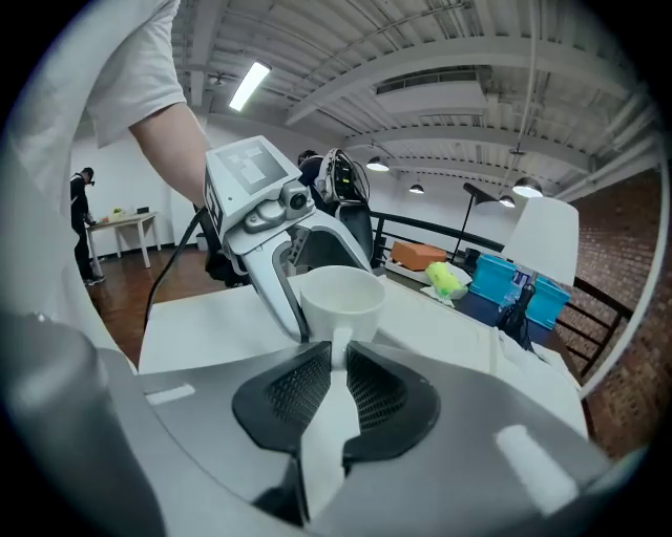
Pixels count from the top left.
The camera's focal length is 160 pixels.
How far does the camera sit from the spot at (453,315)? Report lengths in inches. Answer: 9.0 inches.
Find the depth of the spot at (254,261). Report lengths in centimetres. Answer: Approximately 11.9 centimetres.
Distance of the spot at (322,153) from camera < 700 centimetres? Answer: Yes.
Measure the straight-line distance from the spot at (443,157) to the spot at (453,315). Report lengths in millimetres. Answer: Best guess: 5339 millimetres.
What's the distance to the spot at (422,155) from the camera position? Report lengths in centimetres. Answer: The camera is 378.3 centimetres from the spot at (422,155).
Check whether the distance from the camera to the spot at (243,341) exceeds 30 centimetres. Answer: No.
